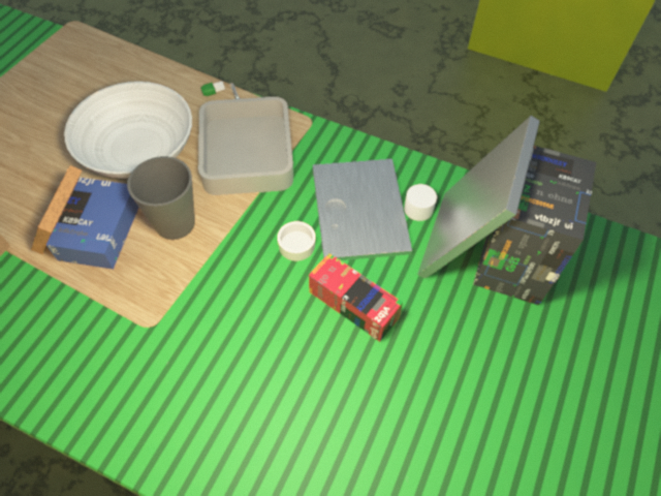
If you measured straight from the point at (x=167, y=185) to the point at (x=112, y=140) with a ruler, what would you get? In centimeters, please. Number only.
16
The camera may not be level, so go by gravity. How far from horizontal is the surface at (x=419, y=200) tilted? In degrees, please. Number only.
1
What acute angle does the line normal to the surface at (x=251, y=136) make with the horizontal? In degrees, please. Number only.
90
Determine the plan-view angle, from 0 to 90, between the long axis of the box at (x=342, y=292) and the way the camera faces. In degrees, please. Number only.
53
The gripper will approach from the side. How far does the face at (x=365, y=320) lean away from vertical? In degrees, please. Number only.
1
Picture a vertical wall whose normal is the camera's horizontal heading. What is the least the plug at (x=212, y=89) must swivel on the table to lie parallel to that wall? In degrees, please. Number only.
25
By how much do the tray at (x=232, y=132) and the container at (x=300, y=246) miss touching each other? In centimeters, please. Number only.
7
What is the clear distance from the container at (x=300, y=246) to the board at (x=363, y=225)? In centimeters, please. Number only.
1
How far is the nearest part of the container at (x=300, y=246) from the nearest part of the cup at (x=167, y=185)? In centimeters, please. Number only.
12
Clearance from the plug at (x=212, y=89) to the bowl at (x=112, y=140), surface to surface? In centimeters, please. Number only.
6
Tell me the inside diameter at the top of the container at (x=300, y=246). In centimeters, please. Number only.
4
